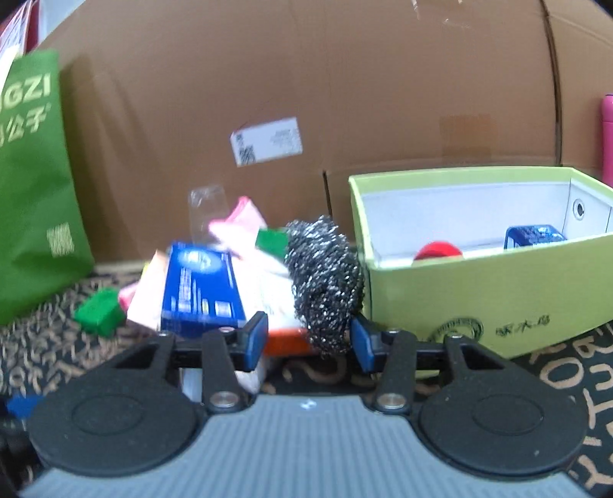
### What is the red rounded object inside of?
The red rounded object is inside the light green box with white inner walls.

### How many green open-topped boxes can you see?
Just one

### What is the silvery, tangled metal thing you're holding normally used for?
Scrubbing pots and pans

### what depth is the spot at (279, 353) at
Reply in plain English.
Maybe 6.9 inches.

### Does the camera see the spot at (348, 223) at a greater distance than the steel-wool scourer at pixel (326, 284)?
Yep.

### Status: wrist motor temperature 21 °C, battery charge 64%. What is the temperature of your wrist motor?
21 °C

